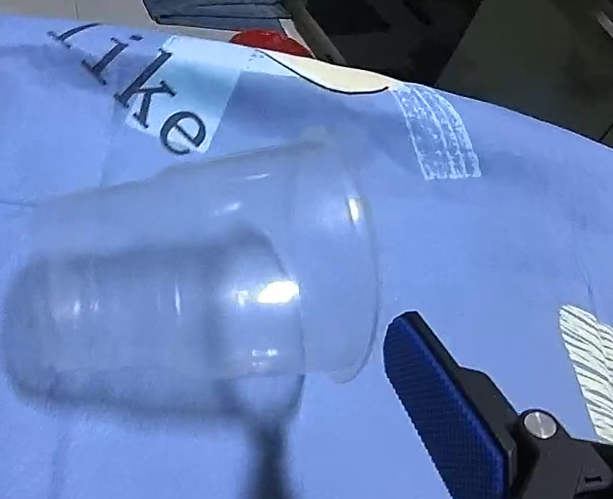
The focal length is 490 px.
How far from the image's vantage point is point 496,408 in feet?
0.27

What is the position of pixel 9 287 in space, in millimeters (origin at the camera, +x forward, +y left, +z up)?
(145, 99, -15)

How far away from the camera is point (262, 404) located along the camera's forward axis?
161 mm

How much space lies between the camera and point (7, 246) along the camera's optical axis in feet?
0.49

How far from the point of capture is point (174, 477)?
0.451 ft

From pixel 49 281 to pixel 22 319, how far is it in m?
0.02

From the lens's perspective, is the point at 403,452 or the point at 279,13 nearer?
the point at 403,452

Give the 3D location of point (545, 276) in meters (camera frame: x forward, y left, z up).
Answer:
(0.245, -0.133, -0.018)

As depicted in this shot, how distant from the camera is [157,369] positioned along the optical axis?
15.3 cm

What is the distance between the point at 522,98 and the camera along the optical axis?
36.78 inches

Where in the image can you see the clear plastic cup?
(193, 292)

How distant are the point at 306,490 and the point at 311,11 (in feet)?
5.36

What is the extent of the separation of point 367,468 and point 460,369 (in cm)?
8.7

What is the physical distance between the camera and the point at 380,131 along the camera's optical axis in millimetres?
233

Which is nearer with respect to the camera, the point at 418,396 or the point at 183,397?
the point at 418,396

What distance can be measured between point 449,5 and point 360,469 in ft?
3.70

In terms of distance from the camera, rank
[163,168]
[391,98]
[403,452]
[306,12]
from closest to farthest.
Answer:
[403,452] < [163,168] < [391,98] < [306,12]

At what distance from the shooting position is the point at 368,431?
170mm
